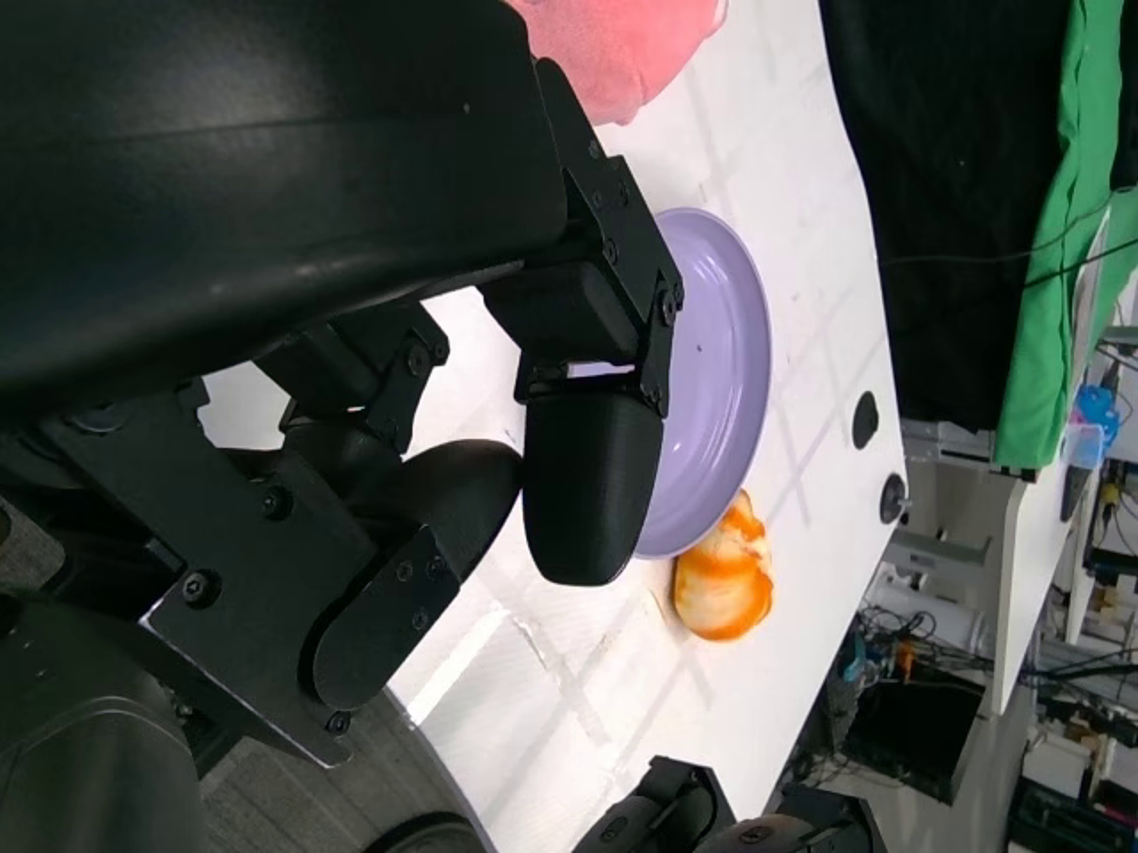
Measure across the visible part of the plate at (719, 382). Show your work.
Real span ~ 19.3 cm
Edges: (698, 540), (719, 219)
Span in pixels = sqrt((719 - 698)**2 + (540 - 219)**2) = 322 px
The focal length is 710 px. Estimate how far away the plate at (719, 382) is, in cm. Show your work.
Depth = focal length * real span / span in pixels = 710 * 19.3 / 322 = 42.6 cm
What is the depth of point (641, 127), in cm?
38.3
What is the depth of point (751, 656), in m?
0.585
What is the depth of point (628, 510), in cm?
12.7
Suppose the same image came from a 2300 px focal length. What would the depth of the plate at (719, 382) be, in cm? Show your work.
Depth = focal length * real span / span in pixels = 2300 * 19.3 / 322 = 137.9 cm
